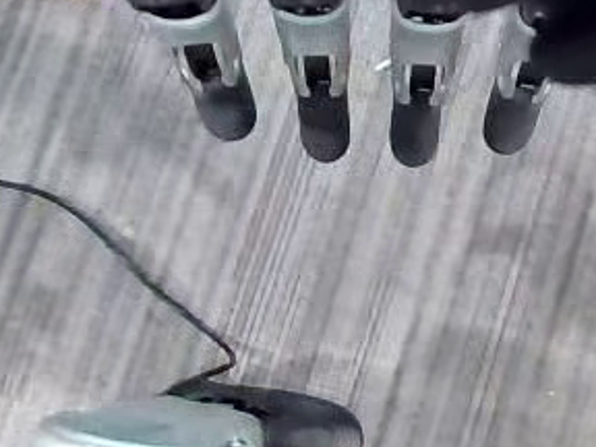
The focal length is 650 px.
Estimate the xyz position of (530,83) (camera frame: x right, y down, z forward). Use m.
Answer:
(0.064, -0.038, 0.175)

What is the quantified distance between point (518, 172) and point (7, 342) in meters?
0.530

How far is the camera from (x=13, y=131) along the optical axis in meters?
0.691

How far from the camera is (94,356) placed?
65.6 cm

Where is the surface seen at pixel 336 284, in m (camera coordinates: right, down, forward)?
(0.039, 0.061, 0.631)

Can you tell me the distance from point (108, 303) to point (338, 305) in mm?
226

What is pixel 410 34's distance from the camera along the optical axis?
0.550 feet

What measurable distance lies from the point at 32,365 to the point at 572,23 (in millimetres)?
666

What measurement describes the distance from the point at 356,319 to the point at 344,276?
45 millimetres

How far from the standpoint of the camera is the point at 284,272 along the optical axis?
0.639 meters

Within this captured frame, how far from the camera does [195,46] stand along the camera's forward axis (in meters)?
0.150

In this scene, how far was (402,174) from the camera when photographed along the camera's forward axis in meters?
0.638

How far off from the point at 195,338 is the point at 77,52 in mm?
308

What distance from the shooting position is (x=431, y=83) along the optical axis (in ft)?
0.604

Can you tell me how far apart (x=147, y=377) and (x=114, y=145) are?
23.2 centimetres

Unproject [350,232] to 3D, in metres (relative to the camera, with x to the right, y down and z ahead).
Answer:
(0.054, 0.010, 0.636)

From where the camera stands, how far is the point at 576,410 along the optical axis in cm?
59.4

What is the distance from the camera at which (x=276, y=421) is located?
57.4 cm

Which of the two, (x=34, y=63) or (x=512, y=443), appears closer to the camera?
(x=512, y=443)
